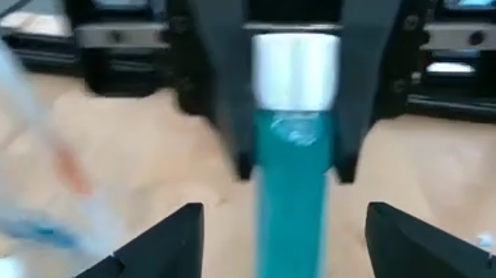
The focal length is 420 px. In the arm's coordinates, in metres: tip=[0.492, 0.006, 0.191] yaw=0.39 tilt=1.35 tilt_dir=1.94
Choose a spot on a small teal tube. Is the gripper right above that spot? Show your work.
Small teal tube: at (289, 229)
Going straight down, the gripper lands at: (283, 216)
Offset right in the image ≈ 0.003 m
Offset up in the image ≈ -0.001 m
Image right, in the arm's axes = (cos(yaw), sin(yaw)) = (cos(0.39), sin(0.39)) = (0.925, 0.380)
Image up, in the arm's axes = (-sin(yaw), cos(yaw)) = (-0.380, 0.925)
Move = offset right * image right + offset up * image up = 0.003 * (0.925, 0.380) + (-0.001) * (-0.380, 0.925) = (0.003, 0.000) m
Target = tip + move = (0.492, 0.006) + (0.003, 0.000) = (0.495, 0.006) m
Distance to move = sqrt(0.003^2 + 0.000^2) = 0.003 m
Lined up (within 0.02 m)? 0.003 < 0.02, so yes
